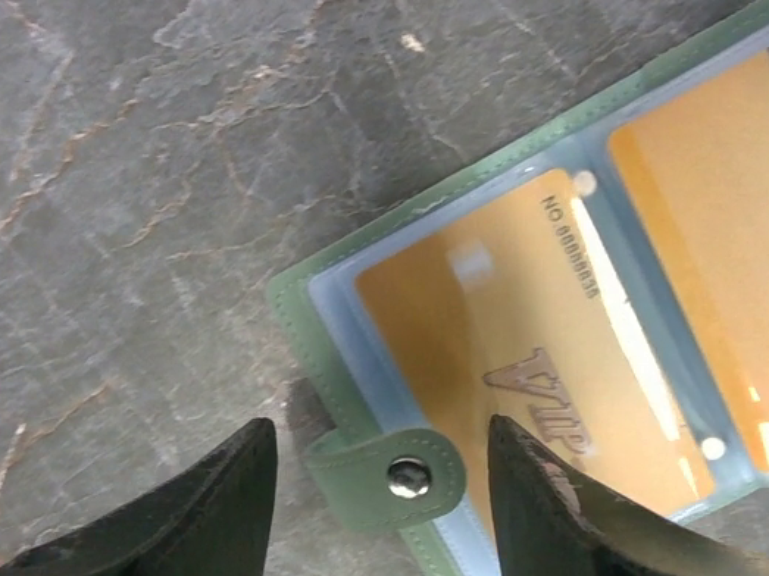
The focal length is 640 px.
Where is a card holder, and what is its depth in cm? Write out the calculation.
Location: (691, 285)
Endpoints: (577, 108), (743, 494)
Span in pixels = √((743 - 577)² + (494 - 108)²) = 420 px
True span ≈ 9.8 cm
Distance = focal length × true span / span in pixels = 640 × 9.8 / 420 = 14.9 cm
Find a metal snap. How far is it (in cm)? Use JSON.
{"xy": [410, 481], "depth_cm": 13.6}
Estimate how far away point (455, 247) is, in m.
0.144
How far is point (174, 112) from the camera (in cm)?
15.2
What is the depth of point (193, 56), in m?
0.149
